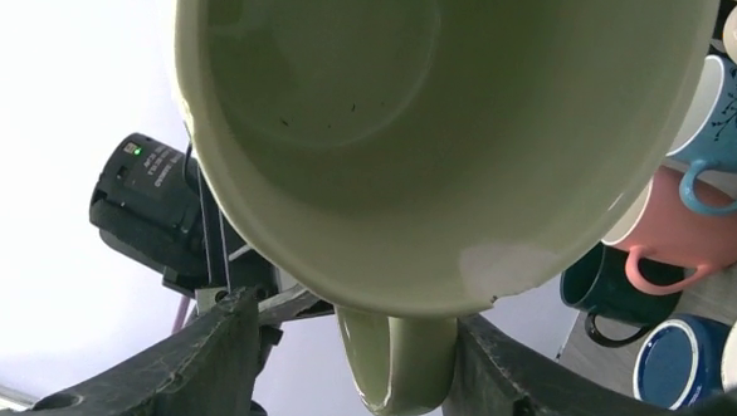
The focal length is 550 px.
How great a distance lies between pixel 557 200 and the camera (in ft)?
0.360

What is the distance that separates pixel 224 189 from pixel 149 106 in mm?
768

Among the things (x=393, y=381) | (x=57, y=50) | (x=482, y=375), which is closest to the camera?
(x=482, y=375)

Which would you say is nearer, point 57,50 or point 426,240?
point 426,240

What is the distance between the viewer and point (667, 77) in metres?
0.101

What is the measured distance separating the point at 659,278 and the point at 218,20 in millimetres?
468

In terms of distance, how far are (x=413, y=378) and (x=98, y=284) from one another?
2.669 ft

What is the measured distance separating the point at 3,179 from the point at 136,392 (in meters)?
0.874

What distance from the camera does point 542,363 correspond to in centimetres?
9.1

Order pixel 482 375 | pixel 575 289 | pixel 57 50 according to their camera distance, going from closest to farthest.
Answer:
pixel 482 375 < pixel 575 289 < pixel 57 50

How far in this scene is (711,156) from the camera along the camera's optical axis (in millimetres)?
418

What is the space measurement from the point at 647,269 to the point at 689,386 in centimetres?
15.7

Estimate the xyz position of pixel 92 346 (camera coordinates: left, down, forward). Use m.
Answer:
(0.426, 0.214, 0.815)

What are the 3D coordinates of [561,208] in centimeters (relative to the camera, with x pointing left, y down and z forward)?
(-3.8, 0.0, 10.9)

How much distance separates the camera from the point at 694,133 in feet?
1.362

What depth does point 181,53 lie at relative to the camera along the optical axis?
72mm

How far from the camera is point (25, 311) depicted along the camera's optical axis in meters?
0.807

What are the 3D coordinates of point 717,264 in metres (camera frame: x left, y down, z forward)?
(-0.300, 0.049, 0.470)

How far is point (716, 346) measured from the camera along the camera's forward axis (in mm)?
341

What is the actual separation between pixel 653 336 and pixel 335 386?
0.536 m

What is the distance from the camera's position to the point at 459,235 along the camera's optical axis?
0.369 feet

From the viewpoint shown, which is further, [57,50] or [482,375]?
[57,50]

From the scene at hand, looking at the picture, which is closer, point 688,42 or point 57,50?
point 688,42
